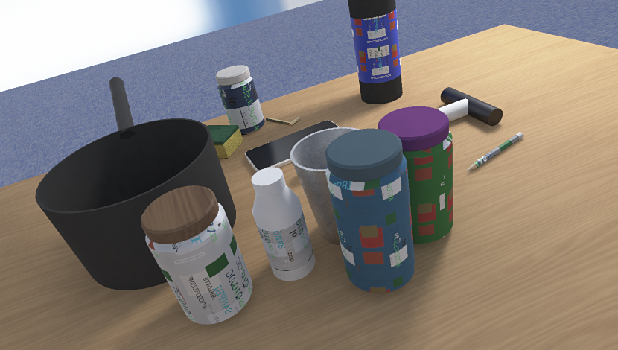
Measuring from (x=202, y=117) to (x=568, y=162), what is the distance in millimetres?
2377

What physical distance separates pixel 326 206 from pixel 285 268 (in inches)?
2.95

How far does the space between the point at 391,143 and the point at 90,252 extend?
0.331 metres

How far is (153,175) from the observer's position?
603 mm

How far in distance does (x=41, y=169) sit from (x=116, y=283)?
2419mm

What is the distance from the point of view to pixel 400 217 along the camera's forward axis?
347mm

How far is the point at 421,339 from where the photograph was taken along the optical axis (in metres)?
0.347

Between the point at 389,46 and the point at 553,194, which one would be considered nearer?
the point at 553,194

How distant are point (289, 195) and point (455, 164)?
0.852 feet

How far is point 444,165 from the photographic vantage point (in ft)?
1.262

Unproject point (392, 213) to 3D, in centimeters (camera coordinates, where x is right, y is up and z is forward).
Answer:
(6.8, -3.1, 33.9)

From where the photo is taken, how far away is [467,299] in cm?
36.9

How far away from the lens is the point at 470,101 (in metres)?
0.625

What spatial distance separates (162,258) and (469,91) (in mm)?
576

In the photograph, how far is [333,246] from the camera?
0.460m

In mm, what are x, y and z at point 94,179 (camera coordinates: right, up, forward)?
(-287, -6, 553)

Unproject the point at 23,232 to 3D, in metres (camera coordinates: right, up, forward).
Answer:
(-0.422, -0.085, 0.613)

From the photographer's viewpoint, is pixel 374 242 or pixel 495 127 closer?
pixel 374 242

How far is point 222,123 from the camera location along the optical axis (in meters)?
0.805

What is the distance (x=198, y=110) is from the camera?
9.011 feet

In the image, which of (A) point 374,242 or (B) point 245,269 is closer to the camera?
(A) point 374,242

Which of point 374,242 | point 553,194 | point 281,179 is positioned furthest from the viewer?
point 553,194

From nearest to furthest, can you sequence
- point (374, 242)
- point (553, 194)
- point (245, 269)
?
point (374, 242) < point (245, 269) < point (553, 194)
